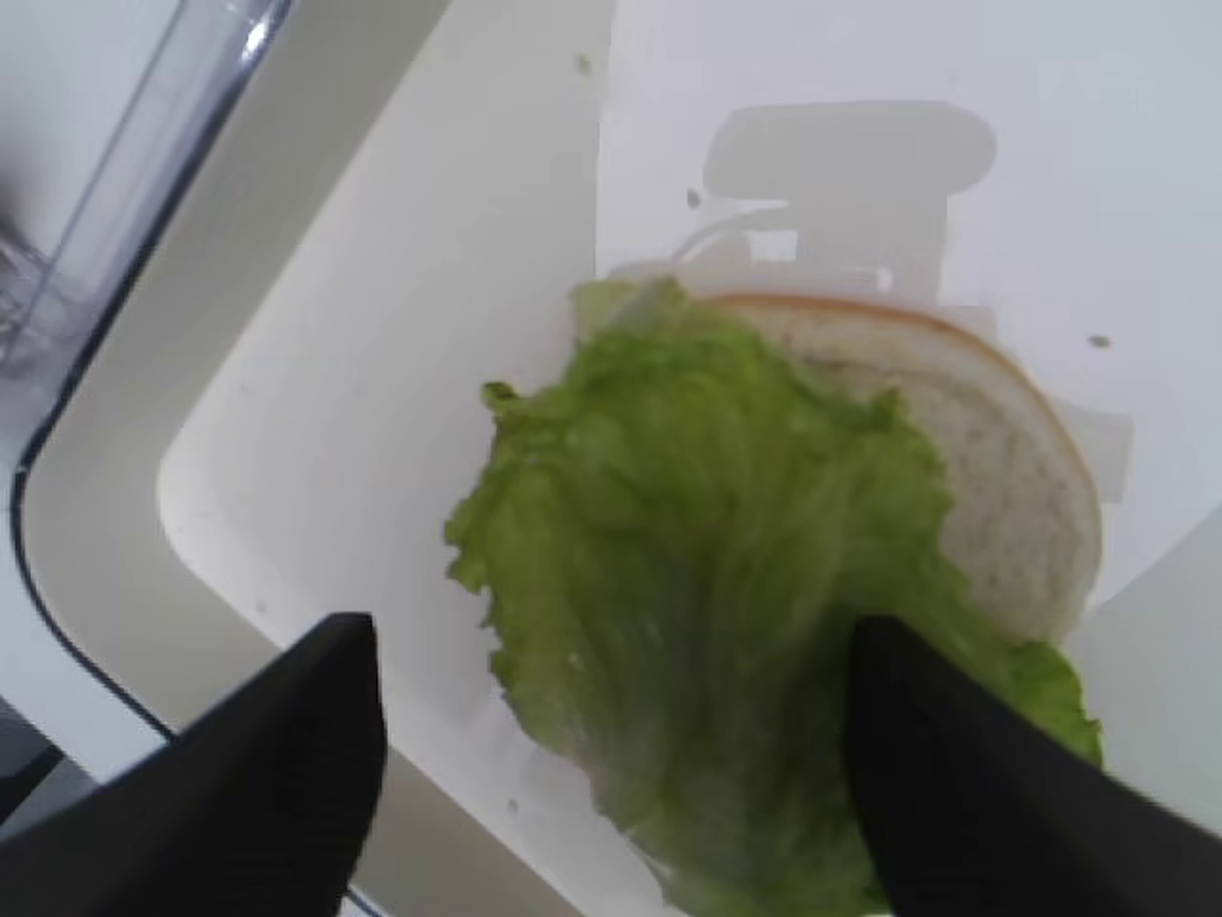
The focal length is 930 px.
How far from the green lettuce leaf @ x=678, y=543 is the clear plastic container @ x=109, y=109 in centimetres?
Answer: 12.7
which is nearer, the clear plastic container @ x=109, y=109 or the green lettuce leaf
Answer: green lettuce leaf
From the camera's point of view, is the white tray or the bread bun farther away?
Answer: white tray
